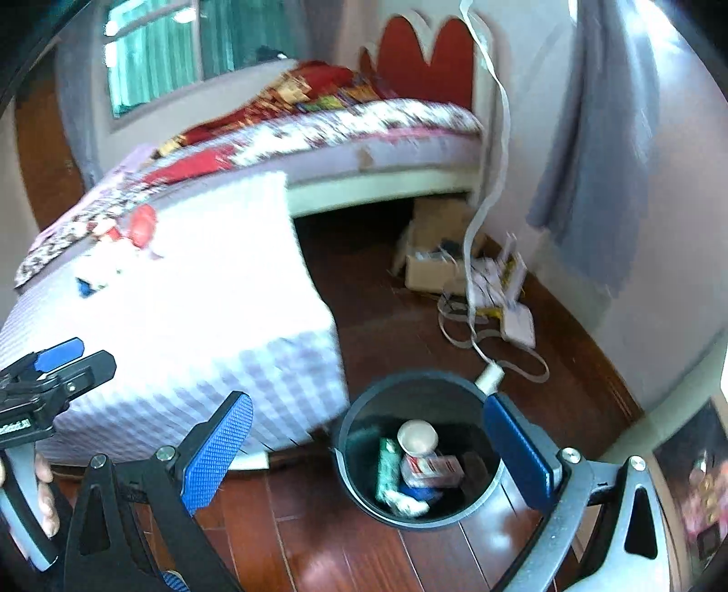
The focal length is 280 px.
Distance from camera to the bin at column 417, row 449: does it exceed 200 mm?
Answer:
Yes
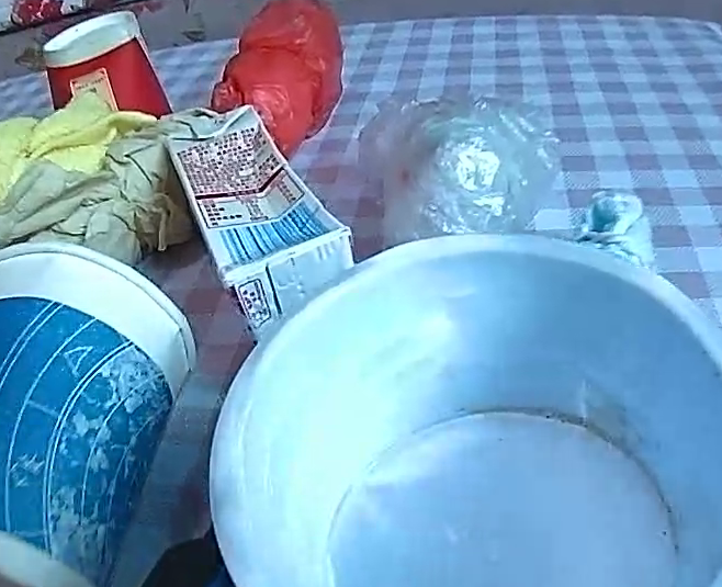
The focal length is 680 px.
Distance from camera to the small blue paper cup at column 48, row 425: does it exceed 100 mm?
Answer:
Yes
